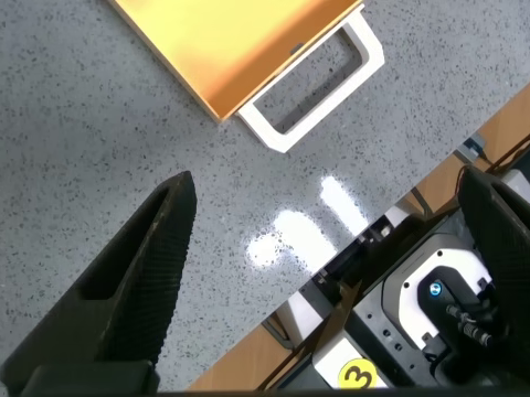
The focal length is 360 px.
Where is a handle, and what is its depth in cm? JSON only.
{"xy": [277, 141], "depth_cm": 32.3}
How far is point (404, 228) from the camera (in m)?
0.526
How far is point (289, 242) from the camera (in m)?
0.371
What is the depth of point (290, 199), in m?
0.367
